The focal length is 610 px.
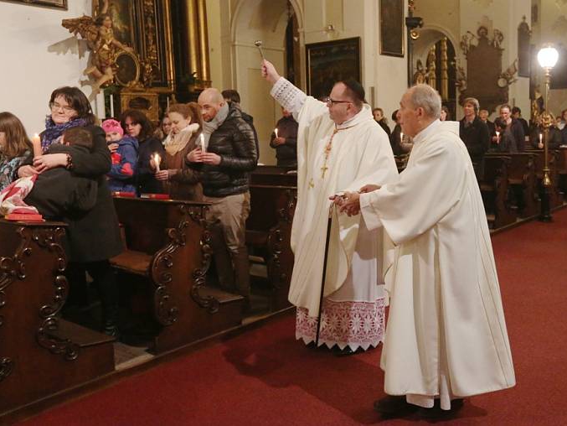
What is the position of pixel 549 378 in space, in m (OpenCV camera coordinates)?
(1.56, 0.97, 3.58)

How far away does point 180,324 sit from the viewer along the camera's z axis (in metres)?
4.20

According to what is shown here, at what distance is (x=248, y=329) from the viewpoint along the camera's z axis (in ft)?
15.1

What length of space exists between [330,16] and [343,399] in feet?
30.4

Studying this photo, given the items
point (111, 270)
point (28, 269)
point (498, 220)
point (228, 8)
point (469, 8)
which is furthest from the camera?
point (469, 8)

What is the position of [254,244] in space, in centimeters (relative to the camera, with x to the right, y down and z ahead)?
(-25, 27, 524)

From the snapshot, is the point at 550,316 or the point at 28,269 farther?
the point at 550,316

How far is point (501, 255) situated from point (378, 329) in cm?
342

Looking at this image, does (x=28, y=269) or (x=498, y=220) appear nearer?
(x=28, y=269)

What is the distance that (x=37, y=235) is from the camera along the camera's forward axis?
3.37 meters

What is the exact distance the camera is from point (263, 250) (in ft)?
18.1

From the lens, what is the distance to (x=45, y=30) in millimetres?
8176

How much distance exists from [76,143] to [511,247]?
17.9ft

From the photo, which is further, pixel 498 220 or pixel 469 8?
pixel 469 8

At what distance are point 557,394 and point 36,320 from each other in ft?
9.51

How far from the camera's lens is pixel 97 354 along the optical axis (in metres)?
3.72

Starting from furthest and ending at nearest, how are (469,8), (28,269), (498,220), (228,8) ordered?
(469,8)
(228,8)
(498,220)
(28,269)

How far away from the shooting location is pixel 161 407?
134 inches

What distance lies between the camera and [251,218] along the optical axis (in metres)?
5.67

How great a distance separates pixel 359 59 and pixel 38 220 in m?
8.60

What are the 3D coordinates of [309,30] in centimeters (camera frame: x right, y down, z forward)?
(49, -347, 1167)

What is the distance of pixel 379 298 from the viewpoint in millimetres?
4072

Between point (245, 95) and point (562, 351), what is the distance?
10348 mm
